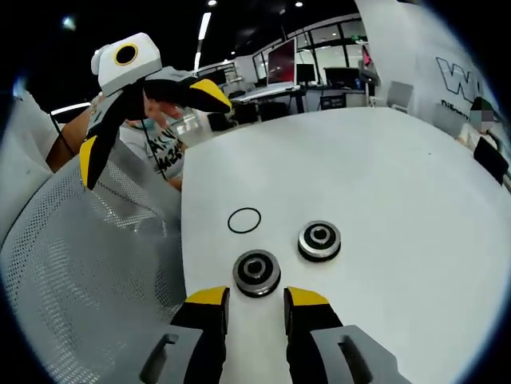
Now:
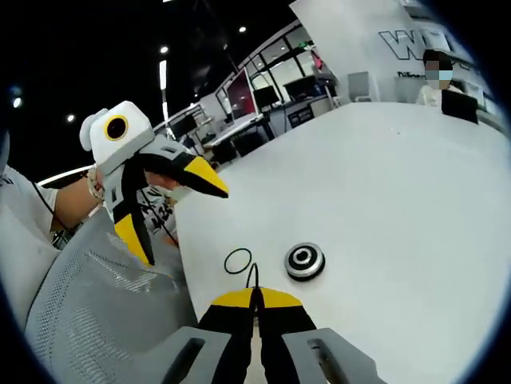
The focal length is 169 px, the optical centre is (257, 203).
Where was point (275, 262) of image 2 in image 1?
[286, 233]
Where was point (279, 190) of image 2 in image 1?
[303, 162]
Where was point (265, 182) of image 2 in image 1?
[289, 149]
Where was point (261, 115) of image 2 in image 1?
[298, 87]
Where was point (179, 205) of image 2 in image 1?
[189, 150]
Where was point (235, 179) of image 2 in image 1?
[253, 139]
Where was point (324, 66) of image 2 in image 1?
[371, 64]
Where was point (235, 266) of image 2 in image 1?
[241, 225]
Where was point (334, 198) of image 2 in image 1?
[358, 187]
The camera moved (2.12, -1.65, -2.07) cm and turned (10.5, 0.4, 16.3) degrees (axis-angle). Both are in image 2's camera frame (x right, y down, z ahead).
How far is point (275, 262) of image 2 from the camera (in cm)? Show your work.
Match in image 1: (286, 233)
Lens distortion: small
With the camera's turn undone = (286, 233) rotated by (-10.5, -0.4, -16.3) degrees = (298, 256)
Shift in x = 298 - 275 = 23 px
Pixels from centre = 298 - 257 = 41 px
Depth = (focal length * move right - pixels from centre * move ahead) / shift = (169 * 2.12 - 41 * (-2.07)) / 23 = (358.28 - (-84.87)) / 23 = 443.15 / 23 = 19.3 cm
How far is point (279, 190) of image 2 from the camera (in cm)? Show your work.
Match in image 1: (303, 162)
Lens distortion: small
With the camera's turn undone = (303, 162) rotated by (-10.5, -0.4, -16.3) degrees = (292, 183)
Shift in x = 292 - 279 = 13 px
Pixels from centre = 292 - 257 = 35 px
Depth = (focal length * move right - pixels from centre * move ahead) / shift = (169 * 2.12 - 35 * (-2.07)) / 13 = (358.28 - (-72.45)) / 13 = 430.73 / 13 = 33.1 cm
